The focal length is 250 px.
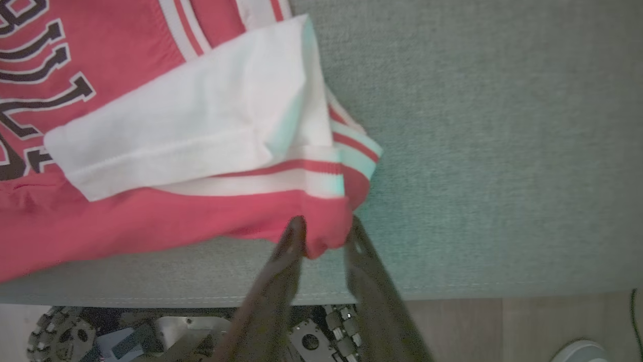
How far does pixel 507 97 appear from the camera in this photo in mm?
118

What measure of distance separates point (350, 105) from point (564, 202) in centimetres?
11.5

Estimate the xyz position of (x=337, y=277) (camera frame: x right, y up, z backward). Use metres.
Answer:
(0.009, -0.057, -0.145)

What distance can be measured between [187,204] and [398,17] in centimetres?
13.4

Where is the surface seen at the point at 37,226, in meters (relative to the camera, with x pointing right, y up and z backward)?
(-0.171, -0.027, -0.142)

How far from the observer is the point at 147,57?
0.426 ft

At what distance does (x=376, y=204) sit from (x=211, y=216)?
0.084m

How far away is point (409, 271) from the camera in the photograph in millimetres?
138

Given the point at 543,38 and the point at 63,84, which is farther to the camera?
the point at 63,84

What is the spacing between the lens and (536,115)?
4.62 inches

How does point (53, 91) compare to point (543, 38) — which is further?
point (53, 91)

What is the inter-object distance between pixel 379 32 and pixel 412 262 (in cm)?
11.6

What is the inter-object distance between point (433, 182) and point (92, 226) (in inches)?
7.16

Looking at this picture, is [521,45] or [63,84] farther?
[63,84]

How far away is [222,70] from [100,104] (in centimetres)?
8.1

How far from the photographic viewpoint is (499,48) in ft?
0.380

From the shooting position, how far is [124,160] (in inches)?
4.79

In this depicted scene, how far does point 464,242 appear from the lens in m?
0.131

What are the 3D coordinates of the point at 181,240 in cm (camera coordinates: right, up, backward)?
(-7.3, -3.1, -13.0)

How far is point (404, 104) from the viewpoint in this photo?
124 mm

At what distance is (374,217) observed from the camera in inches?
5.28
